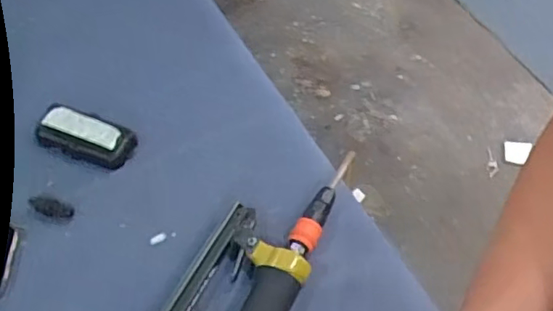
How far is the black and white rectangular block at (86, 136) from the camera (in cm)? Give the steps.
Endpoints: (38, 121), (131, 153)
Physical size ≈ 10.9 cm
Size in pixels = √((131 - 38)² + (153 - 121)²) = 98 px
Focal length ≈ 560 px
Distance from the camera = focal length × physical size / size in pixels = 560 × 10.9 / 98 = 62.3 cm
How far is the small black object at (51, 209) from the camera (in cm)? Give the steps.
Endpoints: (29, 198), (72, 217)
Physical size ≈ 4.9 cm
Size in pixels = √((72 - 29)² + (217 - 198)²) = 47 px
Distance from the camera = focal length × physical size / size in pixels = 560 × 4.9 / 47 = 58.4 cm
